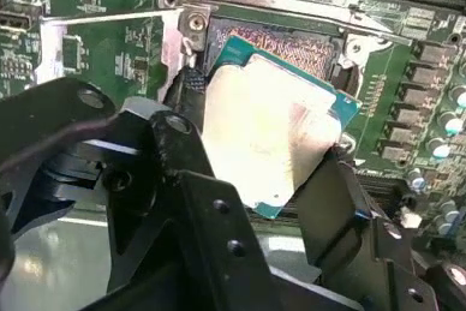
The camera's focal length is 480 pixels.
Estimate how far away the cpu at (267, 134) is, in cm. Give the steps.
Physical size ≈ 4.0 cm
Opposite edges: (206, 100), (318, 162)
Apparent size = √((318 - 206)² + (162 - 100)²) = 128 px
Depth = focal length × physical size / apparent size = 480 × 4.0 / 128 = 15.0 cm
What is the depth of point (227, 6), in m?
0.199
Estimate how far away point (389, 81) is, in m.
0.220
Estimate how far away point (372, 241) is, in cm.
11.1
